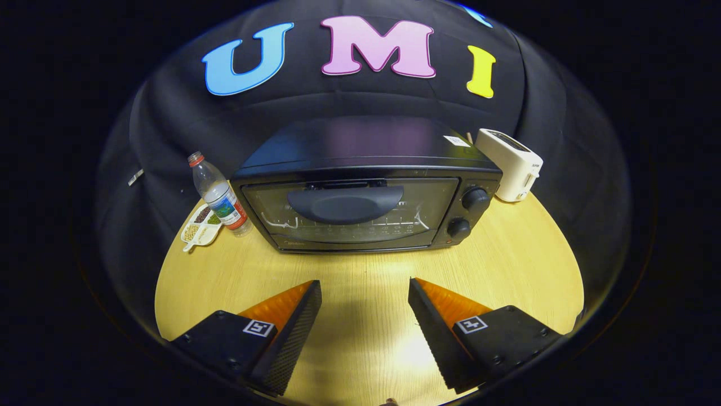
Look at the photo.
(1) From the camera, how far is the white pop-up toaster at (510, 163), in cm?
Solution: 33 cm
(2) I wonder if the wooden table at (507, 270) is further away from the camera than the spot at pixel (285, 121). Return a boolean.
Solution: false
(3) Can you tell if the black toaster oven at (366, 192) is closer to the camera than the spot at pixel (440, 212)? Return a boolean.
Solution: true
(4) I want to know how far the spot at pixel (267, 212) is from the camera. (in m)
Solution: 0.19 m
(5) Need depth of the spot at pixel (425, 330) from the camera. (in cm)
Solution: 9 cm
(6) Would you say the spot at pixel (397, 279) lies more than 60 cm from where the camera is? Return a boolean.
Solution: false
